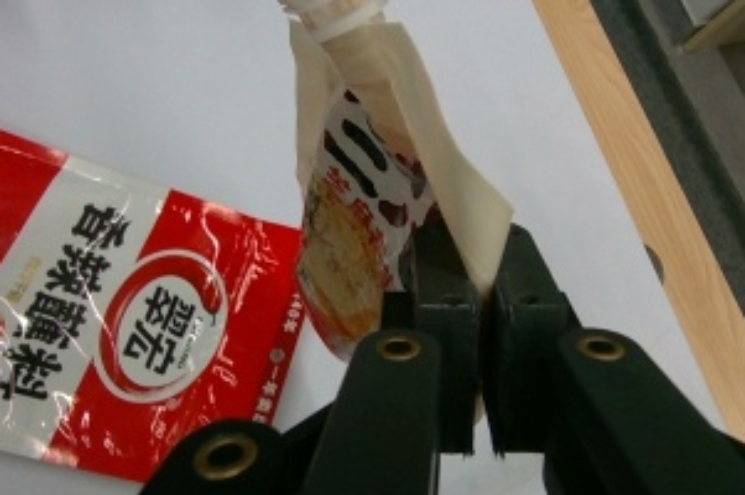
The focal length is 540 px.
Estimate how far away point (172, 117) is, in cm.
34.3
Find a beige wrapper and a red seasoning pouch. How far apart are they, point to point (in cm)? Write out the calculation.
Beige wrapper: pixel (367, 60), depth ≈ 8.7 cm
Red seasoning pouch: pixel (97, 300), depth ≈ 29.4 cm
Difference in the image plane ≈ 18.2 cm
Depth difference = 29.4 - 8.7 = 20.7 cm
Total distance = √(difference in the image plane² + depth difference²) = √(18.2² + 20.7²) = 27.6 cm
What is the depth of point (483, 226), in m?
0.089
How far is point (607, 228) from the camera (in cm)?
42.1
